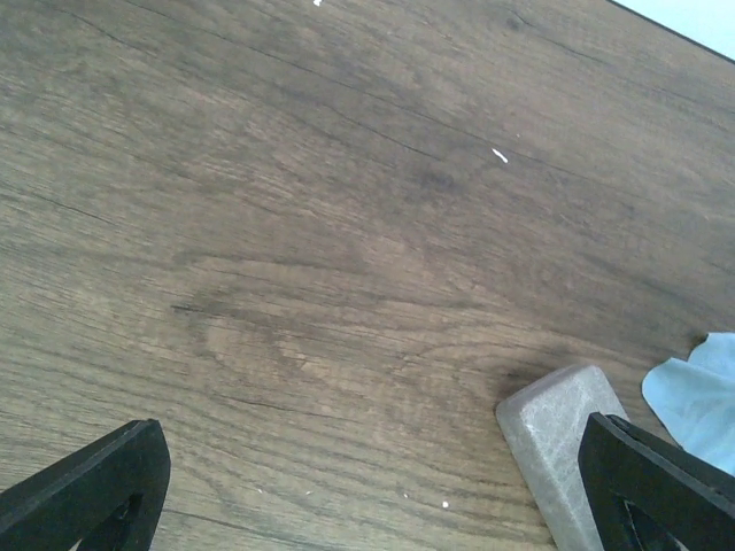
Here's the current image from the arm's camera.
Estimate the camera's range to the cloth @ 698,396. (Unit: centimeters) Around 33.0 cm
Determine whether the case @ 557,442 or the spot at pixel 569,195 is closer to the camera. The case @ 557,442
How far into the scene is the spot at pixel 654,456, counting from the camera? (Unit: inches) Around 2.8 in
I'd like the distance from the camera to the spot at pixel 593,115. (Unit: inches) Around 15.4 in
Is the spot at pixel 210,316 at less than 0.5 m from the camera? Yes
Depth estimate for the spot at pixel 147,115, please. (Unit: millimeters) Around 275 mm
